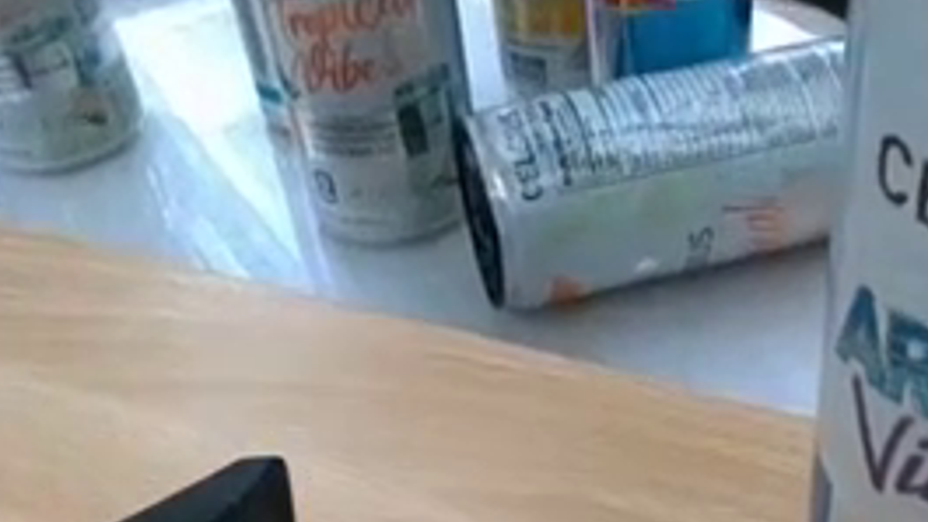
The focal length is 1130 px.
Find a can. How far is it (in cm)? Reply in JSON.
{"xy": [649, 176], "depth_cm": 29.8}
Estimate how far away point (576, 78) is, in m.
0.403
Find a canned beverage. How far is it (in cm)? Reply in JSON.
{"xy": [362, 5], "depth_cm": 30.6}
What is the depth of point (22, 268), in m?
0.286
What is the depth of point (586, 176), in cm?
29.5
